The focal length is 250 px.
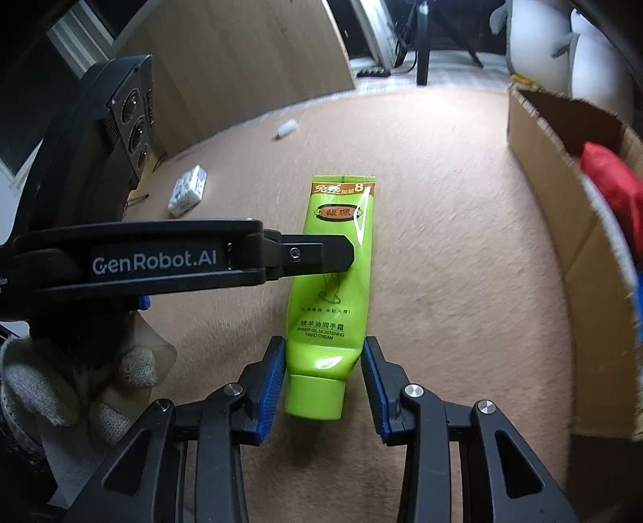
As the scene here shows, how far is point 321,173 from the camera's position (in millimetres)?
230

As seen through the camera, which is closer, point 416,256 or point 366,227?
point 366,227

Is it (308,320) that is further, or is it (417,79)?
(417,79)

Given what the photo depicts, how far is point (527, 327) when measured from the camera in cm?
10.6

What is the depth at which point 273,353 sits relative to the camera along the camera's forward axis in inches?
4.04

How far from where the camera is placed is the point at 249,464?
127 millimetres

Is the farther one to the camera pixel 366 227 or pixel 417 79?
pixel 417 79

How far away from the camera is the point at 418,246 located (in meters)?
0.157

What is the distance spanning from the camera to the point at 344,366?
0.350 feet

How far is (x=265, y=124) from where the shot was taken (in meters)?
0.358

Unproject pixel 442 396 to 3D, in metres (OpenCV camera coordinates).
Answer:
(0.064, 0.063, 0.112)

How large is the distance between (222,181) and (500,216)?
0.329 meters

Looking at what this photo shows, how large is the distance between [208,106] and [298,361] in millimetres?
541

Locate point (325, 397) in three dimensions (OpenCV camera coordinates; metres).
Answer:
(0.001, 0.052, 0.102)

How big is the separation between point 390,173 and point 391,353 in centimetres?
14.9

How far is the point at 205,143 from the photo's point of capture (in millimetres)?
448

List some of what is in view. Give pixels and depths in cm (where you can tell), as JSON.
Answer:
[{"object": "white glove", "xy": [40, 381]}, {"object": "small white cylinder", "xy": [287, 128], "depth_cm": 29.3}, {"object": "white patterned packet", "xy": [187, 196], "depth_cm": 28.8}]

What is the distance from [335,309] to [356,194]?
0.225ft
